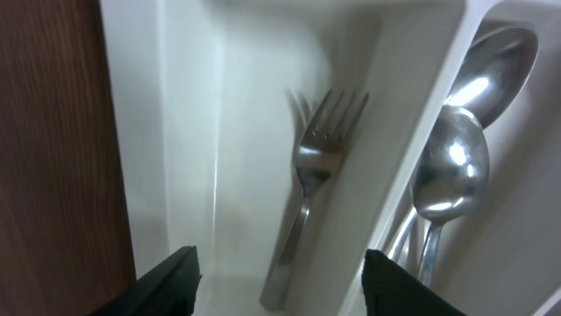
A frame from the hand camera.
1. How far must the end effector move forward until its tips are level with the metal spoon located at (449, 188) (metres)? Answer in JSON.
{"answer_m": 0.061}
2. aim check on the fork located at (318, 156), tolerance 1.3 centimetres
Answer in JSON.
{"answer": false}
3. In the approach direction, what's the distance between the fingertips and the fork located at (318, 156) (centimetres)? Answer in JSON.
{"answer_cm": 7.7}
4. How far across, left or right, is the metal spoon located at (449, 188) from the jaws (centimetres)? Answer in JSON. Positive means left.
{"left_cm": -9.2}
